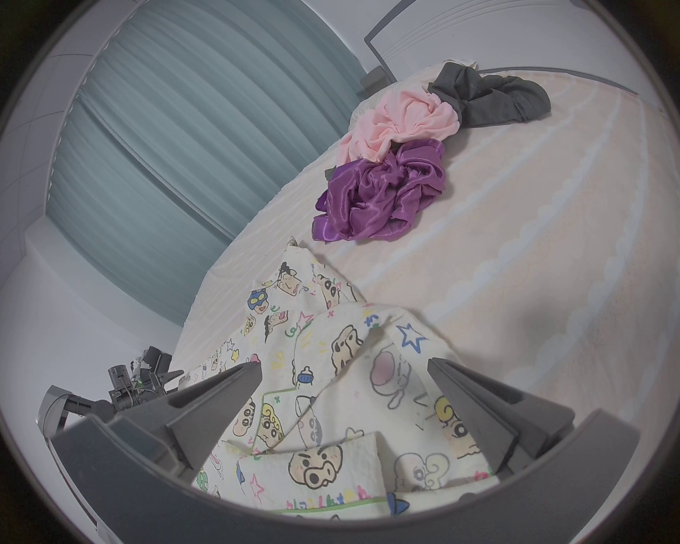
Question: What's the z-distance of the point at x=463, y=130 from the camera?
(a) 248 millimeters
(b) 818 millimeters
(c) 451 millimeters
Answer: a

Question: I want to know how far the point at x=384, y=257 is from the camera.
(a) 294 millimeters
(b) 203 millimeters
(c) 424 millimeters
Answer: b

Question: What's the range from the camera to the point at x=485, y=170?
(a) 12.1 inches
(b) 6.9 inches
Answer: b

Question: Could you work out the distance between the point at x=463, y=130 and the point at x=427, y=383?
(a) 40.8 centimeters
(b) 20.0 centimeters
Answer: a

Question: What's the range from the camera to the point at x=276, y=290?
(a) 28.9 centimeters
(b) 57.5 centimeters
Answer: a

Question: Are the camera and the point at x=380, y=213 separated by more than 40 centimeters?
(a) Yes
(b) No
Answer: b

